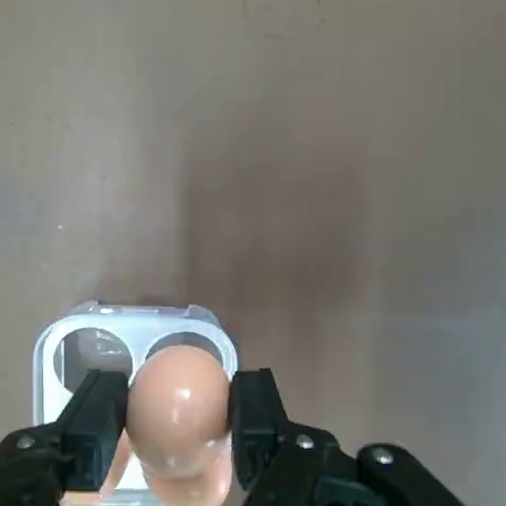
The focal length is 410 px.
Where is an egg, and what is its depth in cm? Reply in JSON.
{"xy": [176, 410], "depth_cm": 12.2}
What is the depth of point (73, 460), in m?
0.100
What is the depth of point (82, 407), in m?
0.112
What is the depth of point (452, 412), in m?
0.257
